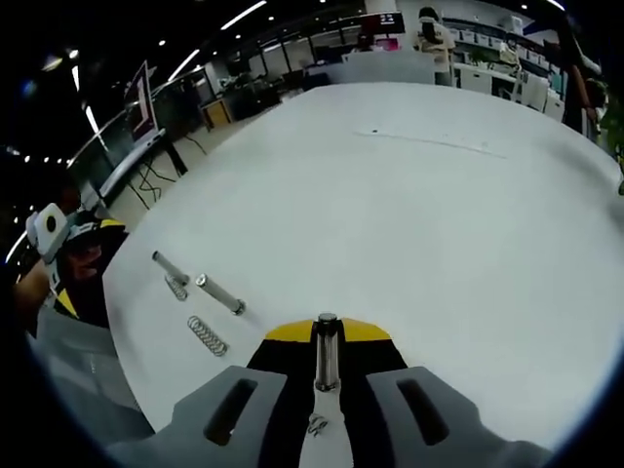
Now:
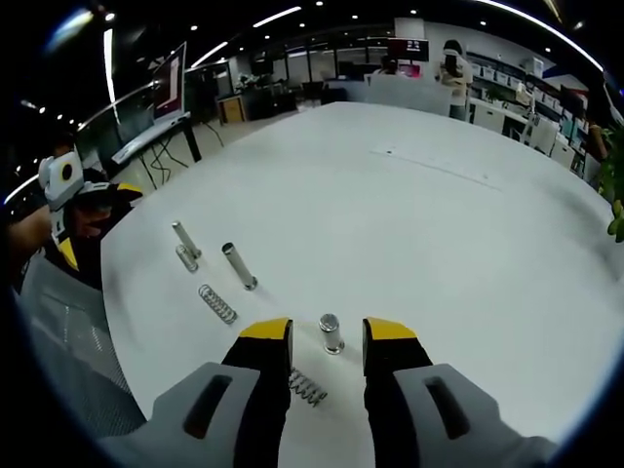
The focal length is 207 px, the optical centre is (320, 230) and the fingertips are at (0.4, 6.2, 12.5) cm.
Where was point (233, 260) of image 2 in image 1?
[212, 291]
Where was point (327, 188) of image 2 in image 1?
[312, 183]
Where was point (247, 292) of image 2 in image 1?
[235, 318]
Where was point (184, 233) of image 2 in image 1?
[167, 262]
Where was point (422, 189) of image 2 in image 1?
[418, 167]
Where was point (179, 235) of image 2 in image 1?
[162, 265]
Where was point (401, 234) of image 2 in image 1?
[399, 224]
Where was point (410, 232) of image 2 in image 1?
[410, 220]
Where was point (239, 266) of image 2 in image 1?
[220, 295]
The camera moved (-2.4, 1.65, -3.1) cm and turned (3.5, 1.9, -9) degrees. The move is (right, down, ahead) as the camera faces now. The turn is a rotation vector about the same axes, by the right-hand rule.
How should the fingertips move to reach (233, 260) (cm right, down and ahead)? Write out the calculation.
Same point in image 1: (212, 291)
Lens distortion: too large to triangulate
Estimated depth ≈ 16.8 cm
Right of the camera ≈ -7.5 cm
Down from the camera ≈ 2.6 cm
Offset = (right, down, depth) − fingertips = (-7.5, 2.6, 16.8) − (0.4, 6.2, 12.5) = (-7.9, -3.6, 4.3) cm
Would the fingertips close on that exact spot? no
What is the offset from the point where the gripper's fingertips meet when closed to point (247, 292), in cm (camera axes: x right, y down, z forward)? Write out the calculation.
Same point in image 1: (235, 318)
Lens distortion: too large to triangulate
Estimated depth ≈ 19.4 cm
Right of the camera ≈ -7.4 cm
Down from the camera ≈ 6.3 cm
Offset = (right, down, depth) − fingertips = (-7.4, 6.3, 19.4) − (0.4, 6.2, 12.5) = (-7.8, 0.1, 6.9) cm
Would the fingertips close on that exact spot? no
